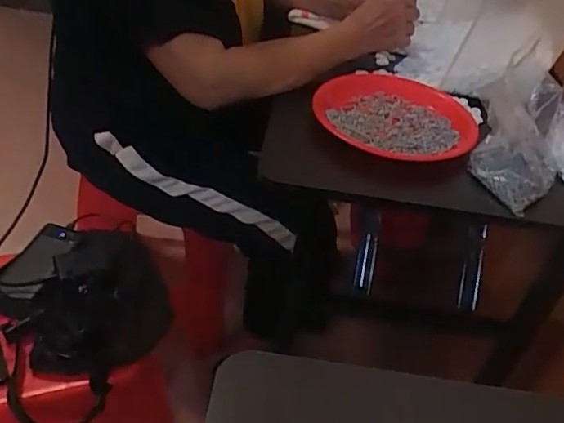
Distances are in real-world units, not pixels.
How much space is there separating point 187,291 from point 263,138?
1.944 ft

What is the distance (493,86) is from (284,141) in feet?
1.02

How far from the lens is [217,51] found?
0.82 meters

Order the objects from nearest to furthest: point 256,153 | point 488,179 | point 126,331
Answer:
1. point 488,179
2. point 126,331
3. point 256,153

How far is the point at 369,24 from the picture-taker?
971 millimetres

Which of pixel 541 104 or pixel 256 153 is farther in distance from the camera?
pixel 256 153

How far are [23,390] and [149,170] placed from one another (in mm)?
410

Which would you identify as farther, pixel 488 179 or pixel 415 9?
pixel 415 9

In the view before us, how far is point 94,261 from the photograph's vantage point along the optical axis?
84.7cm

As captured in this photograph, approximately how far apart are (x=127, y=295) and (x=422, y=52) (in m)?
0.69

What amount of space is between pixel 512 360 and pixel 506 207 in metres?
0.33

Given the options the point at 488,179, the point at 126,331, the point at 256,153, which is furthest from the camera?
the point at 256,153

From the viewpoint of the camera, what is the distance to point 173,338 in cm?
127.9

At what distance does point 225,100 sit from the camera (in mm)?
850

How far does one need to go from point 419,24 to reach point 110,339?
902 mm

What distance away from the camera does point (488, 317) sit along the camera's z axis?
2.892 ft

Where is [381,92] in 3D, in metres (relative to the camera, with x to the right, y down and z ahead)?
(0.162, -0.194, 0.890)

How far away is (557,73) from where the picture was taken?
91.3cm

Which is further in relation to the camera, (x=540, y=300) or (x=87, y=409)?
(x=540, y=300)

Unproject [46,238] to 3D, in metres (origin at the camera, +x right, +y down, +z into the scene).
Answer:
(-0.385, 0.045, 0.890)

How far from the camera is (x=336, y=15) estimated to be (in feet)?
3.48

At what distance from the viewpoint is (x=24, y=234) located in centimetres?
137.9

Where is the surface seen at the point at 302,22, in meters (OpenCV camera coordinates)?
(0.044, -0.400, 1.151)
